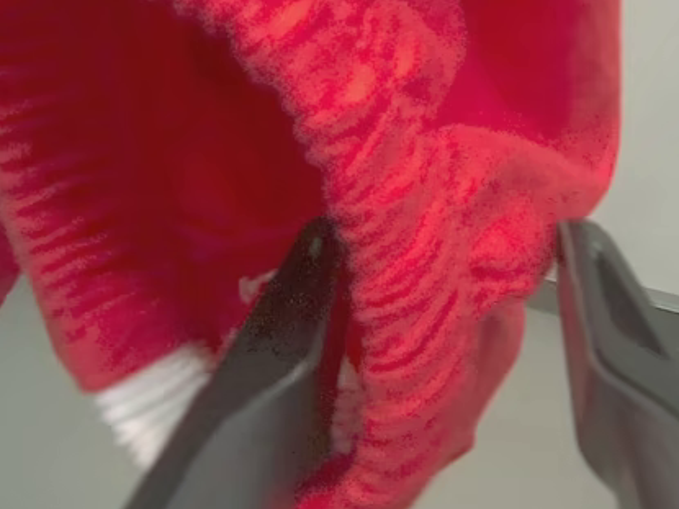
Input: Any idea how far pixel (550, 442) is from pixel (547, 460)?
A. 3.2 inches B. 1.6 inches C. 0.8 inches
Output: C. 0.8 inches
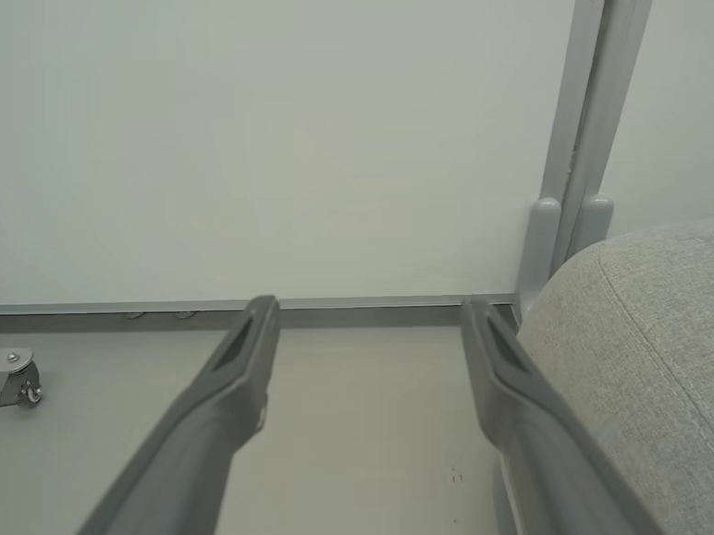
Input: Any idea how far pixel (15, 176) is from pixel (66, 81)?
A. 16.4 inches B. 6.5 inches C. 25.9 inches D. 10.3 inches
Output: B. 6.5 inches
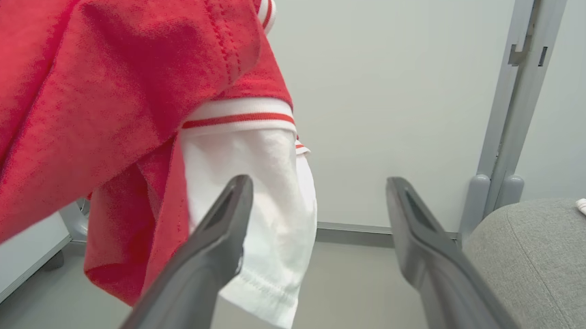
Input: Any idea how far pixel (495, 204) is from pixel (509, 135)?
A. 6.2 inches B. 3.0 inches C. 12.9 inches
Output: A. 6.2 inches
